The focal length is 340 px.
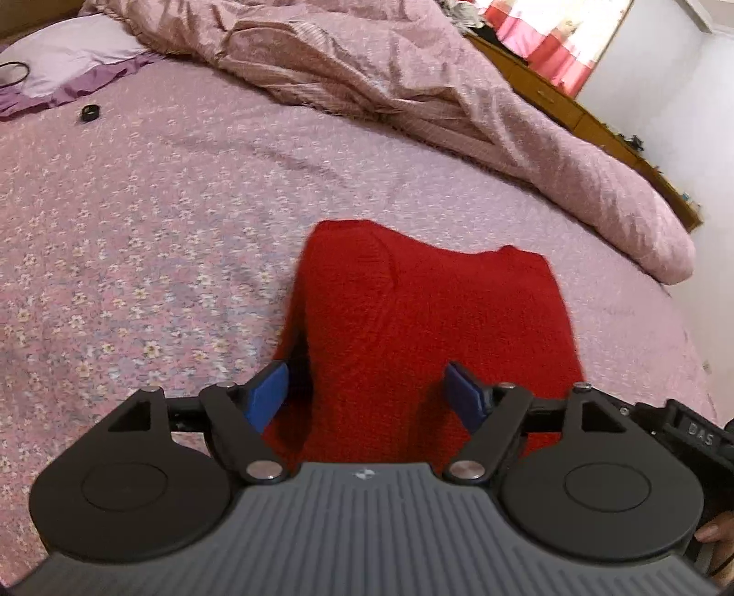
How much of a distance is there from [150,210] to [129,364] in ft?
0.486

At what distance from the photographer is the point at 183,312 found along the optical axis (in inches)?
8.11

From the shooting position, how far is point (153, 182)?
273mm

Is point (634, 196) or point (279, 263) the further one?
point (634, 196)

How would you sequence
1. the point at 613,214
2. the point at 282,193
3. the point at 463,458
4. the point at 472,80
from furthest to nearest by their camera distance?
1. the point at 613,214
2. the point at 472,80
3. the point at 282,193
4. the point at 463,458

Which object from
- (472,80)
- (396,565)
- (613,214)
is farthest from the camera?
(613,214)

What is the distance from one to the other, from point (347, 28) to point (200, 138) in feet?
1.275

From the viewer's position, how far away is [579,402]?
8.1 centimetres

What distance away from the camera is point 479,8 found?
1.844m

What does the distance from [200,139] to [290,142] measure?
4.80 inches

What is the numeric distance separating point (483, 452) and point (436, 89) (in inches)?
23.25

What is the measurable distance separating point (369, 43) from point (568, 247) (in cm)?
53.9

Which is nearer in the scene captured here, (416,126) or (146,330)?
(146,330)

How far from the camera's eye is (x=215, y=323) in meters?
0.212

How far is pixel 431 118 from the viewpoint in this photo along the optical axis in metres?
0.557

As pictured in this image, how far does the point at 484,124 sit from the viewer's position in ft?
1.836

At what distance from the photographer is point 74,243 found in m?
0.194

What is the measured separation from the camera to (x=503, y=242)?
46.3 cm

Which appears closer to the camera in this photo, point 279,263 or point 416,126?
point 279,263

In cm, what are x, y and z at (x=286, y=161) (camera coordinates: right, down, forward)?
(-9.6, -15.2, 38.2)

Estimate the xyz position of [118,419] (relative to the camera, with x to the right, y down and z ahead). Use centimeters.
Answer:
(-6.5, 3.4, 6.7)

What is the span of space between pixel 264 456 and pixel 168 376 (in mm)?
148

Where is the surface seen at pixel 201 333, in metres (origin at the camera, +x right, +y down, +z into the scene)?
(-0.107, 0.029, 0.203)
